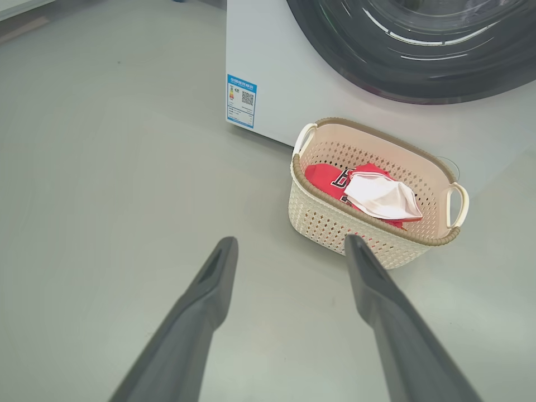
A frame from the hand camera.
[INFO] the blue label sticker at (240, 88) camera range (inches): 21
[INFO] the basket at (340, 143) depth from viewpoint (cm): 53
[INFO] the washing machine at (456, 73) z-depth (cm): 38
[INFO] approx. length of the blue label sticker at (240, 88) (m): 0.09
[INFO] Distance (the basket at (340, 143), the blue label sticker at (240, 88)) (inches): 9
